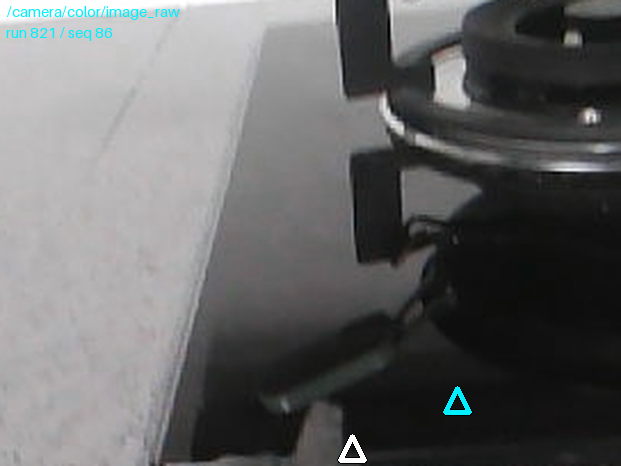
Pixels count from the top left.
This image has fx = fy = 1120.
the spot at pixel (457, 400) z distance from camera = 26.6 cm.
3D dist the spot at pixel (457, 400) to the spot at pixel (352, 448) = 3.0 cm.
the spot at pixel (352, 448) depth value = 25.2 cm.
